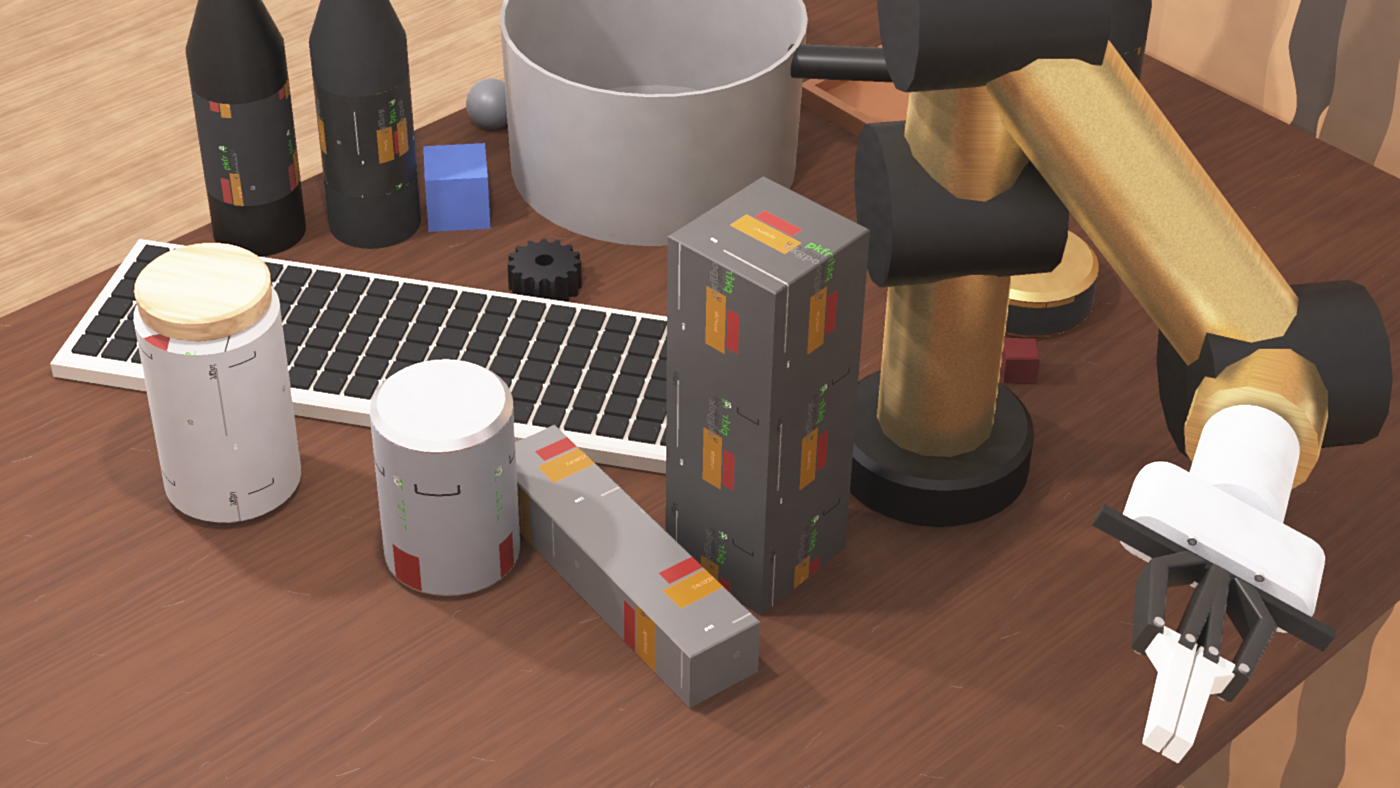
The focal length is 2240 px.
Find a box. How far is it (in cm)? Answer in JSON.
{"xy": [632, 570], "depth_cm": 116.6}
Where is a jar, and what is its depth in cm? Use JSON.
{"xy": [217, 382], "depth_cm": 117.5}
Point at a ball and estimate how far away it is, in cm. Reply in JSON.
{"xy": [488, 103], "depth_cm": 153.4}
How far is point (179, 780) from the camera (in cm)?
110.2
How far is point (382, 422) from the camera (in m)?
1.15
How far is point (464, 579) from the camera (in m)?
1.19
